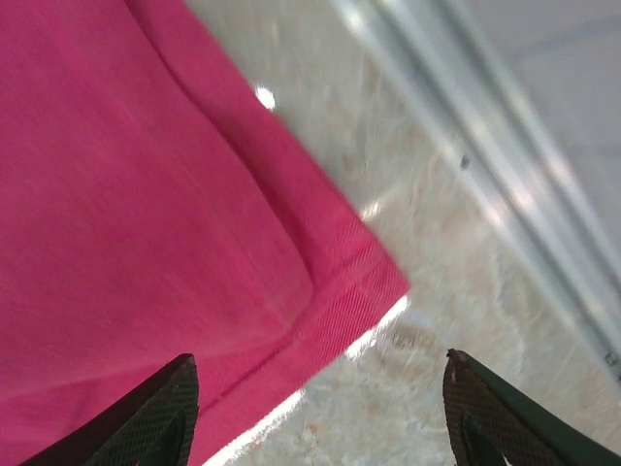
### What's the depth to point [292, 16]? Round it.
Close to 14cm.

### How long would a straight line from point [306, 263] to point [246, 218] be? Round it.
It comes to 3cm.

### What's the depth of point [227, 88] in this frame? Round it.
14cm.

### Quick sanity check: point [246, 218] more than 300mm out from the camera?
no

